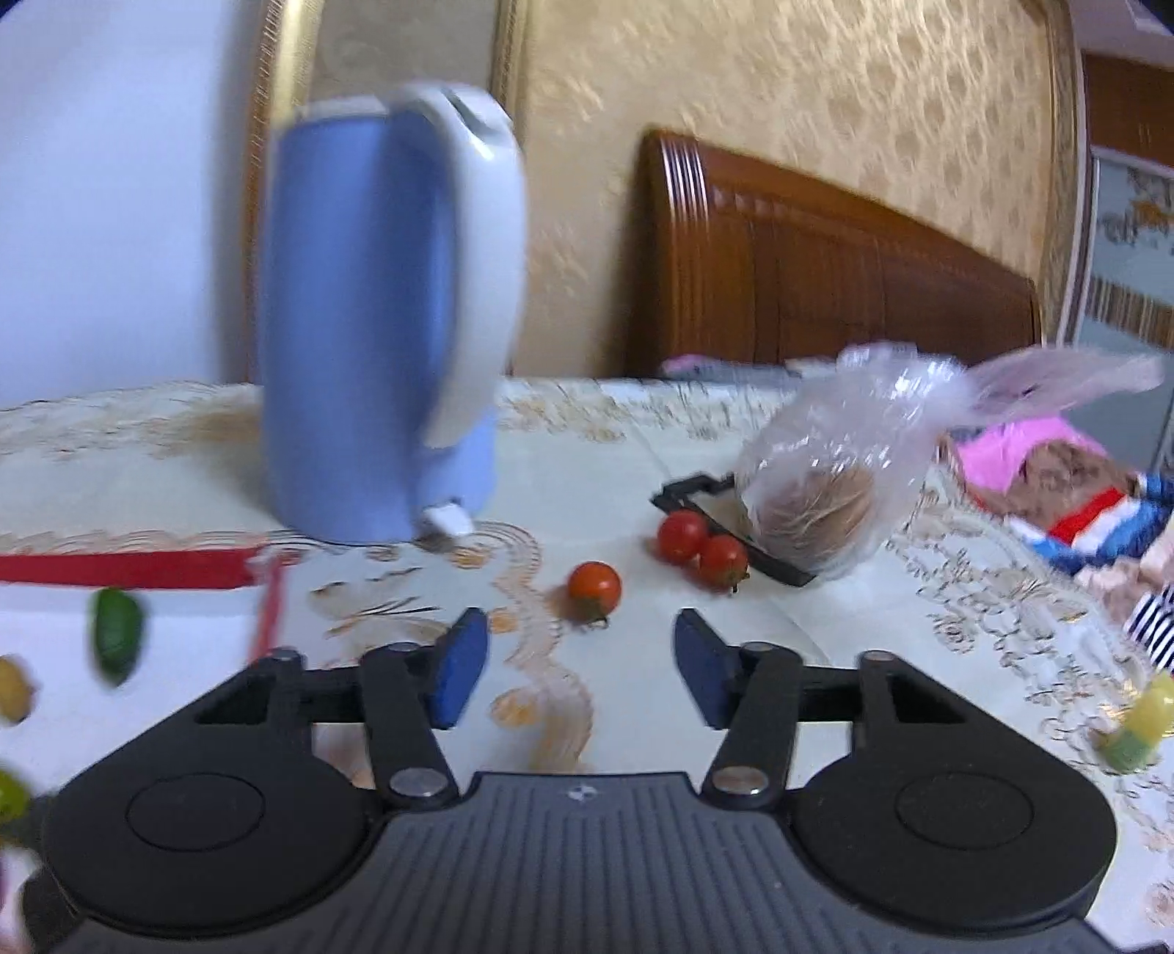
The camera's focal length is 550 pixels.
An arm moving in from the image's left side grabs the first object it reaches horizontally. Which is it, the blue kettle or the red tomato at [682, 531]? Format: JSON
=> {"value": "the blue kettle"}
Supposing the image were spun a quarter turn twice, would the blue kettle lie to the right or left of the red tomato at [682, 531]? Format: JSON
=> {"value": "right"}
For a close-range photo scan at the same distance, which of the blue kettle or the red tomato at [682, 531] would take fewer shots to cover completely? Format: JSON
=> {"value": "the red tomato"}
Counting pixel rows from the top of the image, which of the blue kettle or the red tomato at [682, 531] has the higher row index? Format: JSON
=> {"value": "the red tomato"}
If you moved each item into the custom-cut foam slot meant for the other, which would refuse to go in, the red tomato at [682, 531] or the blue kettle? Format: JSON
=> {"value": "the blue kettle"}
